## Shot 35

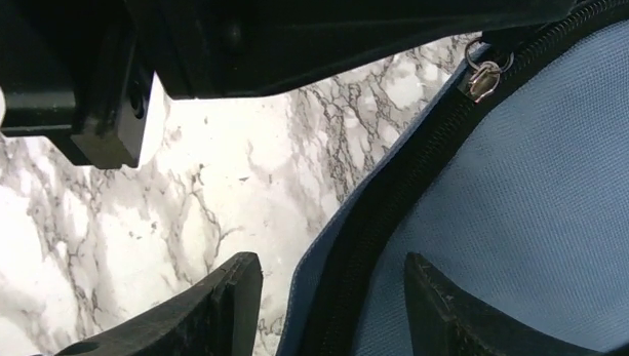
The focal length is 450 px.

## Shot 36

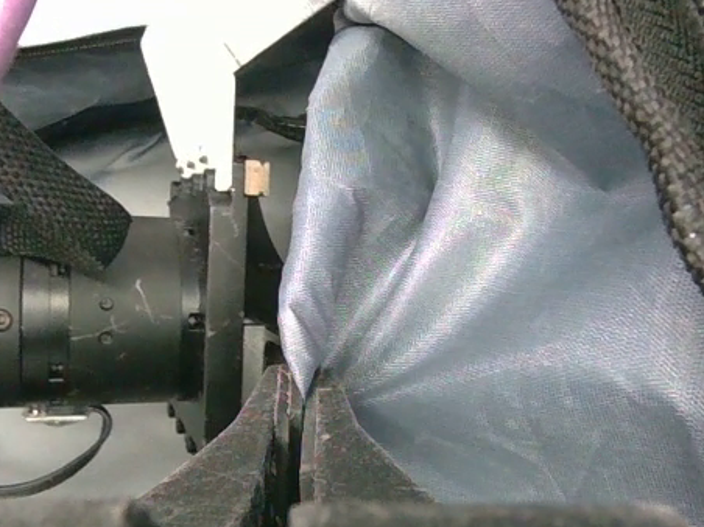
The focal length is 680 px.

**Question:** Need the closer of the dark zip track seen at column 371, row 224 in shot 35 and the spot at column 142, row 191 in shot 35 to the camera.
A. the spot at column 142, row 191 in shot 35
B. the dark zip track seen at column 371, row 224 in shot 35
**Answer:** B.

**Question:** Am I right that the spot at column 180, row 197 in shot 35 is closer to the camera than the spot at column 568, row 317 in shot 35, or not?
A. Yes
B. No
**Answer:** B.

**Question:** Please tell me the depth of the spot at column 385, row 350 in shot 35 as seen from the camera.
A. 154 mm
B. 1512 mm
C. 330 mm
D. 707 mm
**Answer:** A.

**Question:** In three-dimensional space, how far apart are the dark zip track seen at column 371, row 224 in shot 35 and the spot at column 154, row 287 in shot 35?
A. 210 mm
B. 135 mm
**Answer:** A.

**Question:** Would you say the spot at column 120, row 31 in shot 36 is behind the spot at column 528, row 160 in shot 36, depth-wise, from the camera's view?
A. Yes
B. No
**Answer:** A.

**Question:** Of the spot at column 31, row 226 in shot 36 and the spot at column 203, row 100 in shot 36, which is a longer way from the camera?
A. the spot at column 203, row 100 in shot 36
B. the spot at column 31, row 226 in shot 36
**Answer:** A.

